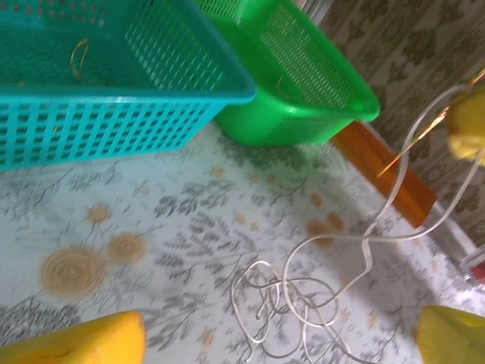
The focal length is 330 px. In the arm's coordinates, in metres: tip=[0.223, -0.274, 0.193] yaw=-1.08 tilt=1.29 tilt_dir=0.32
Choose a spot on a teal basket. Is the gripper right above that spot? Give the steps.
Teal basket: at (104, 78)
Where the gripper would land: below the image
Error right in the image: about -0.135 m
Error up in the image: about 0.320 m
Image right, in the arm's axes = (cos(yaw), sin(yaw)) = (cos(-1.08), sin(-1.08)) = (0.471, -0.882)
Image up, in the arm's axes = (-sin(yaw), cos(yaw)) = (0.882, 0.471)
Move = error right * image right + error up * image up = -0.135 * (0.471, -0.882) + 0.320 * (0.882, 0.471) = (0.219, 0.270) m
Goal = tip + move = (0.223, -0.274) + (0.219, 0.270) = (0.442, -0.004) m
Distance to move = sqrt(0.219^2 + 0.270^2) = 0.348 m
Lined up (within 0.02 m)? 0.348 >= 0.02, so no
